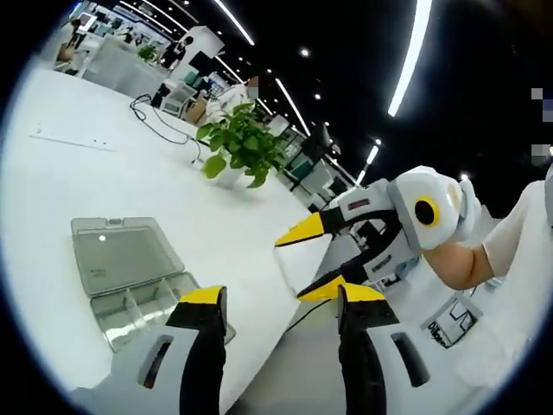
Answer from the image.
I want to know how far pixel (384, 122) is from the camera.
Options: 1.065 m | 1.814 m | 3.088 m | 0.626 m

3.088 m

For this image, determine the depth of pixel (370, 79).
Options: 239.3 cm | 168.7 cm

239.3 cm

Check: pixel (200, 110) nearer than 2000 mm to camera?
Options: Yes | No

No

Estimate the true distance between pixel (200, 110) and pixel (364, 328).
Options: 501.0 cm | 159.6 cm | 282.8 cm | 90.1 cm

501.0 cm

